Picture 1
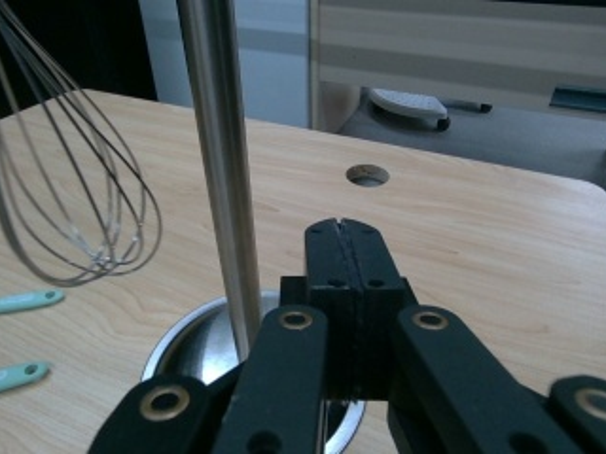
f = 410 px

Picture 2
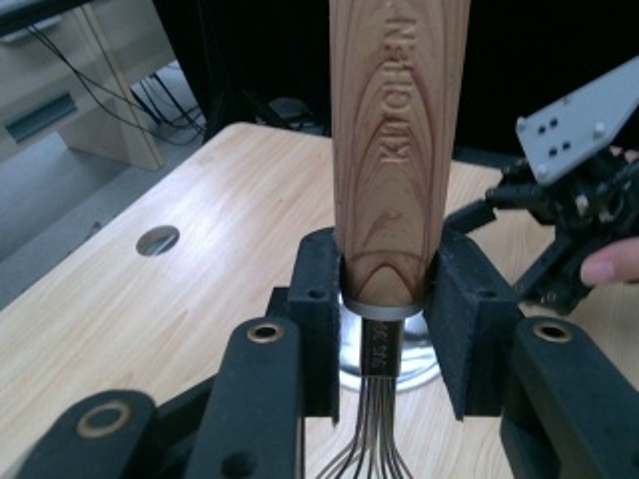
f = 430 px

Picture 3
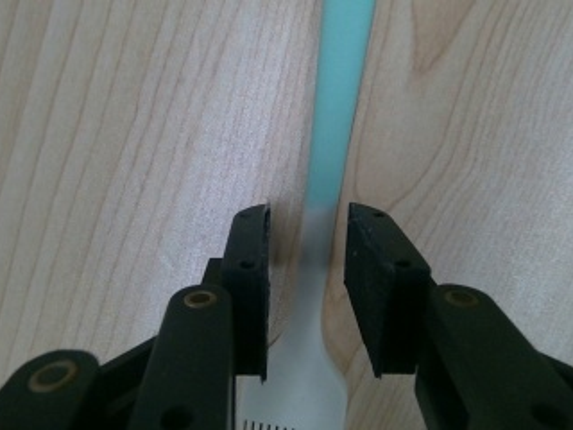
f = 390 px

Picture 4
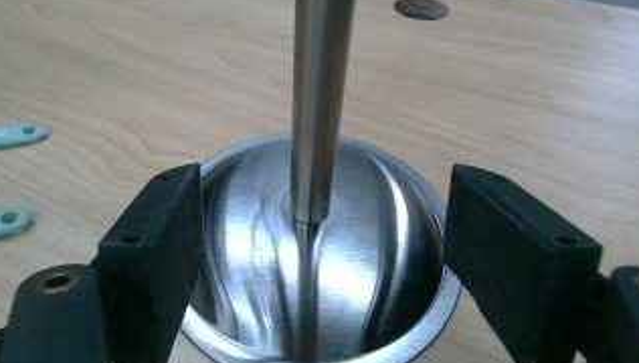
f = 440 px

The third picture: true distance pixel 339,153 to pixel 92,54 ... 8 centimeters.
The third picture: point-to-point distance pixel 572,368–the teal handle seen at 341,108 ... 8 centimeters.
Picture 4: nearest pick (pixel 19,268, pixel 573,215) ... Pixel 19,268.
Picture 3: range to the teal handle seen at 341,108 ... 11 centimeters.
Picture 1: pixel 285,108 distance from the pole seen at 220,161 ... 150 centimeters.
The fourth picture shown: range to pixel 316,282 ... 19 centimeters.
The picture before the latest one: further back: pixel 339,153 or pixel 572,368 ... Pixel 339,153.
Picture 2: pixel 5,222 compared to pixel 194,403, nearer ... Pixel 194,403.
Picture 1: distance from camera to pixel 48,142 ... 55 centimeters.
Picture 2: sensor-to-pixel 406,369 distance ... 34 centimeters.
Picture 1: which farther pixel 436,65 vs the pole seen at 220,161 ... Pixel 436,65.
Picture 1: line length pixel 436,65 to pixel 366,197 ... 108 centimeters.
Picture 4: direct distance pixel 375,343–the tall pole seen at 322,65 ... 11 centimeters.
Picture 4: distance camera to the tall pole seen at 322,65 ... 14 centimeters.
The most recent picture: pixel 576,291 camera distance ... 7 centimeters.
